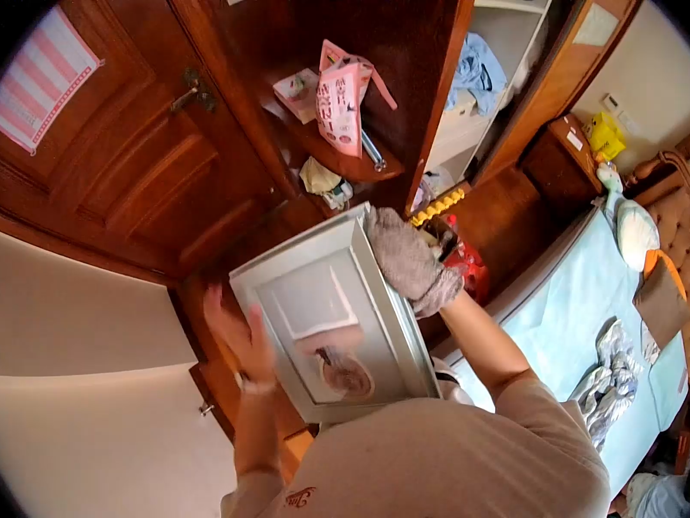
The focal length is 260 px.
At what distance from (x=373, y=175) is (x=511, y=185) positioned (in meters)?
1.431

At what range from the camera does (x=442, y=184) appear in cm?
139.4

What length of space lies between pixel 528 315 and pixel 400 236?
0.797 meters

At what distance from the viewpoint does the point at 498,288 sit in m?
1.116

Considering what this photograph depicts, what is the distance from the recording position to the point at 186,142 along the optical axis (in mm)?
772

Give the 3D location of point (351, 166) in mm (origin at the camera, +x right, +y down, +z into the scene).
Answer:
(18, -272, 744)

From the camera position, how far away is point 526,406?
0.208 meters

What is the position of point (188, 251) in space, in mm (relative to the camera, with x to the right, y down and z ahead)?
(-939, -59, 1387)

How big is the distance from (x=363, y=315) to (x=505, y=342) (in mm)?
198

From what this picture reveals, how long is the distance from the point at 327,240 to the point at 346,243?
2.8 centimetres

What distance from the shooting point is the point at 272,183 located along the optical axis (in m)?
1.312

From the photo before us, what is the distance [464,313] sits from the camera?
0.281 m

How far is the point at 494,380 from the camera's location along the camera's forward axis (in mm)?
288

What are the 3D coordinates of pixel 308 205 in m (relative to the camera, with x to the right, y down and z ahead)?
(-0.234, -0.340, 1.659)

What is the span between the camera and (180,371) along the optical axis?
3.730 ft

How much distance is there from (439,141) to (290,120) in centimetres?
53.3

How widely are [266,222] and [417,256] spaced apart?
147.8 cm

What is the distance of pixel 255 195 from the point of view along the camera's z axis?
1.338 m
